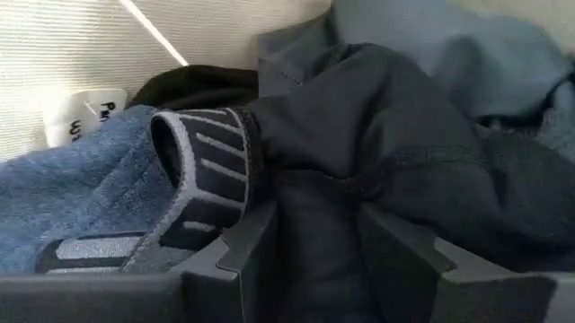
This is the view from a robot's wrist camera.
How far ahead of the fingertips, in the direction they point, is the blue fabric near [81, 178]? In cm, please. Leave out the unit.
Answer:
1.1
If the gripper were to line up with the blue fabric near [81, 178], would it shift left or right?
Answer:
left
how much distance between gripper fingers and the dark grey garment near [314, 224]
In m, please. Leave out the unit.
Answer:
0.006
